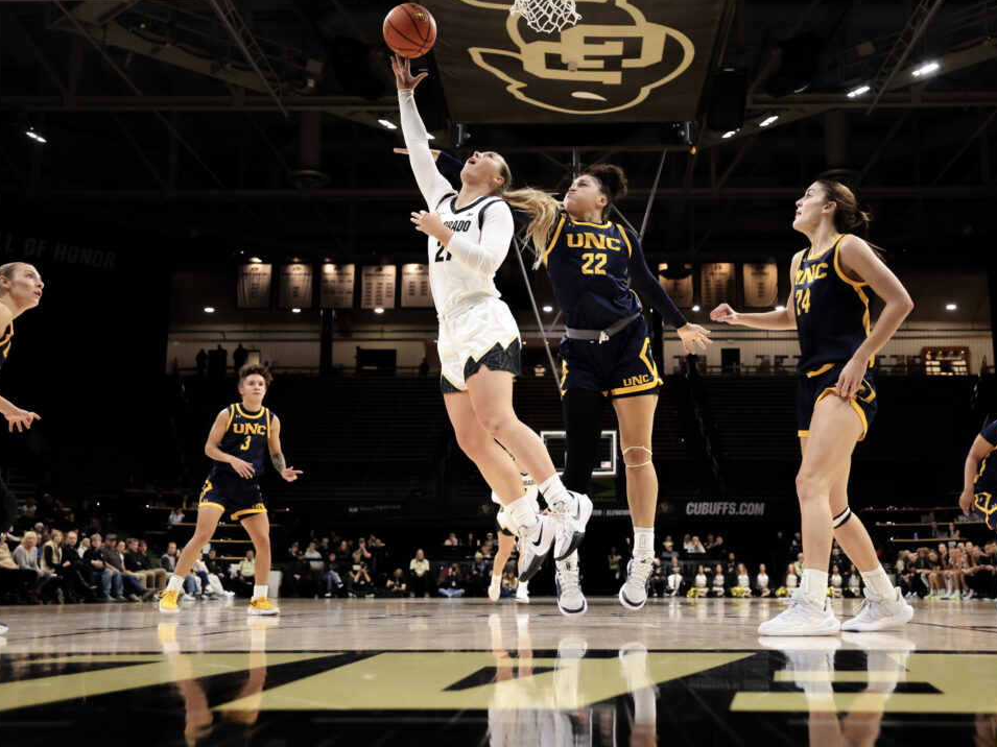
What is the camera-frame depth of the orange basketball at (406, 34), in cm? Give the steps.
Edges: (409, 2), (409, 59)
Physical size across the view ~ 30.0 cm
Size in the image = 59 - 2 = 57 px
Focal length ~ 990 px
Distance = focal length * physical size / size in the image = 990 * 30.0 / 57 = 521.1 cm
